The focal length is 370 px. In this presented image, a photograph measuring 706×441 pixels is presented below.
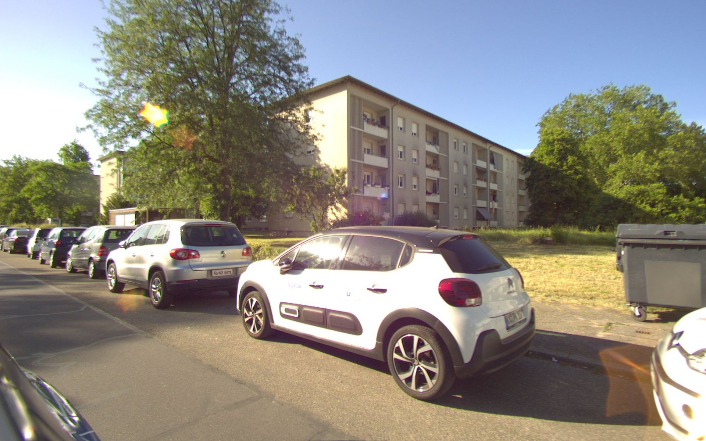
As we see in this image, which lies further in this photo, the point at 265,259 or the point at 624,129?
the point at 624,129

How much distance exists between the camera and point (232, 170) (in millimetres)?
19721

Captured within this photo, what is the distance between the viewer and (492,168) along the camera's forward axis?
54403 mm

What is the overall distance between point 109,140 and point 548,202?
40.0m

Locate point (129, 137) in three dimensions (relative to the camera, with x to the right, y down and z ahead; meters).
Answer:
(-11.27, -4.10, 18.97)

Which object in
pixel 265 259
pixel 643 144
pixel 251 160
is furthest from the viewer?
pixel 643 144

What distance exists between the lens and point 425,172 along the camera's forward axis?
39982 millimetres

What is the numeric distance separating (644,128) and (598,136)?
711 cm

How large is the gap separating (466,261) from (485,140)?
5192cm

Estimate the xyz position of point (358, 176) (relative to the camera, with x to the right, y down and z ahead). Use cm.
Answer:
(98, -354, 3168)

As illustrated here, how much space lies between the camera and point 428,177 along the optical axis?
40.4 m

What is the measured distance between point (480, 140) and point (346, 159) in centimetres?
2829

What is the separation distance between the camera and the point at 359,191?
1120 inches

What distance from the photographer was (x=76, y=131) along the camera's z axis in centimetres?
1958

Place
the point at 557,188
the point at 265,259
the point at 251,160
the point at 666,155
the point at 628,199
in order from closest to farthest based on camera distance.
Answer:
1. the point at 265,259
2. the point at 251,160
3. the point at 628,199
4. the point at 557,188
5. the point at 666,155

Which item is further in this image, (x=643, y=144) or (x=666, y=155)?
(x=643, y=144)

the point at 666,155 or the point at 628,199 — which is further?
the point at 666,155

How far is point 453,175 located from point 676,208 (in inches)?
829

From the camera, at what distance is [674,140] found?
158ft

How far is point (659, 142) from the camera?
51260mm

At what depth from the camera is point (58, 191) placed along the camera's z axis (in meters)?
53.6

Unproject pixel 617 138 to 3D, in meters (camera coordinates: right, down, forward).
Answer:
(37.39, -10.92, 50.89)

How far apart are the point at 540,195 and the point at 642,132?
23.5 meters
